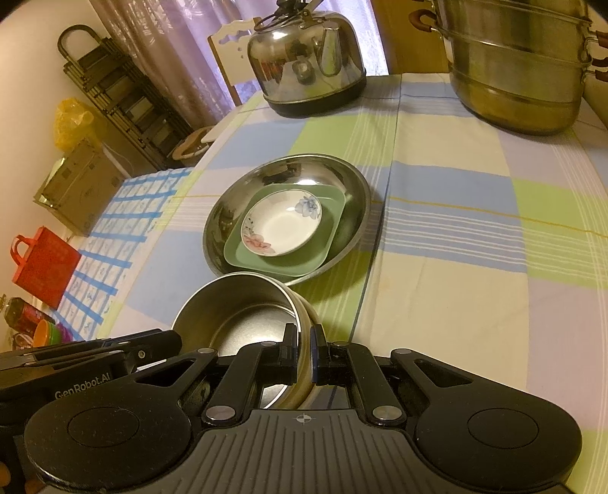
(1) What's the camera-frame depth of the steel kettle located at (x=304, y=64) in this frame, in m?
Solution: 0.421 m
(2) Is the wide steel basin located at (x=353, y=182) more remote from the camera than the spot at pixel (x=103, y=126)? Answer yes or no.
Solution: no
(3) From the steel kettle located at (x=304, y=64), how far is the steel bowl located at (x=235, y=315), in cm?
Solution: 45.0 cm
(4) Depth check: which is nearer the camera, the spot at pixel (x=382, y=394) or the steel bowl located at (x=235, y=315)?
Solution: the spot at pixel (x=382, y=394)
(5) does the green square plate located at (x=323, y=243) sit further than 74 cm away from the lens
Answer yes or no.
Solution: no
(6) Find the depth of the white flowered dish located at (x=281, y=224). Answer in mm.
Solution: 359 mm
